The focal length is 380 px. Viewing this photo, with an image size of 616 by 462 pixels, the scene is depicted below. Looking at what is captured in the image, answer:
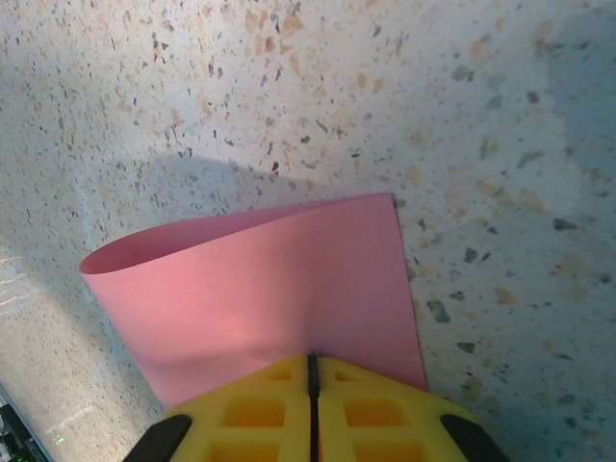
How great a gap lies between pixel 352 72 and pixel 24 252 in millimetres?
251

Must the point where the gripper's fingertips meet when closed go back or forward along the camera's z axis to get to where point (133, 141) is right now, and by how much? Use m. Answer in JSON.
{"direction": "forward", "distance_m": 0.024}

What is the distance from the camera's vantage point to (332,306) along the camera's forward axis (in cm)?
8.1

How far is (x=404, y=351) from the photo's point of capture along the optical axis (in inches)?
2.96

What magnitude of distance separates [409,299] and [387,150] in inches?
1.11

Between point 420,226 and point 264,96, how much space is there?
42 millimetres

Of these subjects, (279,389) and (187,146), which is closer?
(279,389)

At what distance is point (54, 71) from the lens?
137mm

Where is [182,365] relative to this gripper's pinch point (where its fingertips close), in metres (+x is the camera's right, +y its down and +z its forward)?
(-0.041, 0.006, 0.025)

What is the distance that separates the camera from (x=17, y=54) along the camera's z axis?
152 millimetres

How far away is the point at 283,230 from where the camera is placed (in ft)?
0.263

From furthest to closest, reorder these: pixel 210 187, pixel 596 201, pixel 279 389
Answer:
pixel 210 187, pixel 279 389, pixel 596 201

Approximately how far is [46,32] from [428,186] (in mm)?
146

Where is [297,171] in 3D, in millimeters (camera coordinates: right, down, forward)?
(-2, -13, 80)

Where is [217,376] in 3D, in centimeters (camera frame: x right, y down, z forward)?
(-2.7, 4.2, 11.1)

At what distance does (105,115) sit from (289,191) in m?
0.080

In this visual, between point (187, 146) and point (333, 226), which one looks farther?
point (187, 146)

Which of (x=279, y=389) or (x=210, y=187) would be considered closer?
(x=279, y=389)

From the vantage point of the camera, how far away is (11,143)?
18.9 cm

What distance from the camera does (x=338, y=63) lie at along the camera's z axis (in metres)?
0.067

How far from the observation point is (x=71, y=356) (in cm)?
23.1

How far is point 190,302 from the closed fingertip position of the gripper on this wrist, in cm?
3.9

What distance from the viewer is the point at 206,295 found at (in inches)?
3.88

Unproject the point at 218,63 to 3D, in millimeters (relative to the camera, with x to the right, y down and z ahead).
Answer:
(-21, -39, 85)

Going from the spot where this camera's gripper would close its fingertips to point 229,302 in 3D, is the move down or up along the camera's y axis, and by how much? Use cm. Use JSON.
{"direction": "up", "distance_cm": 1.7}

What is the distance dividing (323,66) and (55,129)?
13.4 centimetres

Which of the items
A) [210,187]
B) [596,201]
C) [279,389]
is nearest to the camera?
[596,201]
